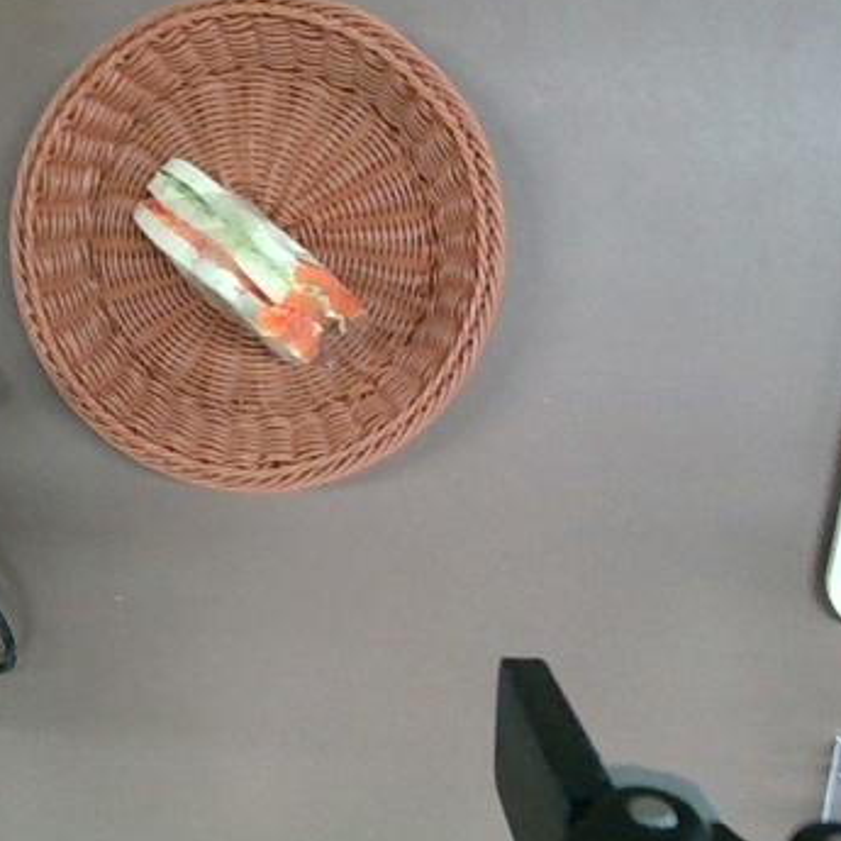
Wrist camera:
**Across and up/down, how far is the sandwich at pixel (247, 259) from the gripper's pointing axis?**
Left by 0.012 meters; up by 0.053 meters.

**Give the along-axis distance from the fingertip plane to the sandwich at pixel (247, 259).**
About 0.352 meters.

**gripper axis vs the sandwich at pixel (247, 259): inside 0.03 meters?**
Nope.

